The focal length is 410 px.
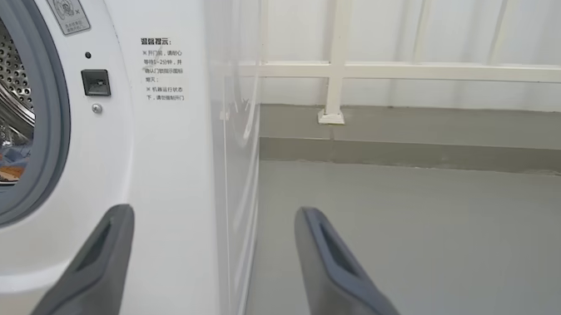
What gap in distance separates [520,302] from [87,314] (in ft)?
2.683

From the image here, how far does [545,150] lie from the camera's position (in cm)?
106.4

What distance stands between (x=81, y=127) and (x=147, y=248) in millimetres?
126

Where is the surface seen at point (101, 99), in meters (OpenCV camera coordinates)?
(-0.145, -0.048, 0.314)

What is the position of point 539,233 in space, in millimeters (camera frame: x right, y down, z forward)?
(504, 148, 890)

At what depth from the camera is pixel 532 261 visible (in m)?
0.823

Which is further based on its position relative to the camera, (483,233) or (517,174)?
(517,174)

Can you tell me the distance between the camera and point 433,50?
109.0 centimetres

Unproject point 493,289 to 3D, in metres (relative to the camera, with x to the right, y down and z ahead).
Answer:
(0.356, 0.224, 0.757)

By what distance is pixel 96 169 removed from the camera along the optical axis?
13.69 inches

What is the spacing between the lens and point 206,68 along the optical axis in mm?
282

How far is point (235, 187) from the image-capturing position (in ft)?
1.455

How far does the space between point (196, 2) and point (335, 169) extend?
2.786ft

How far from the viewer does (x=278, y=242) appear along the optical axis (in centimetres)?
83.3

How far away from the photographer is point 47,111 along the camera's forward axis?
318mm

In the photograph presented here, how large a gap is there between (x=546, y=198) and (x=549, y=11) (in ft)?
1.425

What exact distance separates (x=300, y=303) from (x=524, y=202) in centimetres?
58.5

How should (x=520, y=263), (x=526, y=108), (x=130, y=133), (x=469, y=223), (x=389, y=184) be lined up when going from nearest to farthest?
(x=130, y=133) < (x=520, y=263) < (x=469, y=223) < (x=389, y=184) < (x=526, y=108)

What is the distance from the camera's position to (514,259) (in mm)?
824

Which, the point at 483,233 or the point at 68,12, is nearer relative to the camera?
the point at 68,12

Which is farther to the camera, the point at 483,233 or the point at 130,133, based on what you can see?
the point at 483,233

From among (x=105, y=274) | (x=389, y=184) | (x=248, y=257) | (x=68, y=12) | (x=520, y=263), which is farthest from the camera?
(x=389, y=184)

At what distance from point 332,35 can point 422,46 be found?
8.89 inches
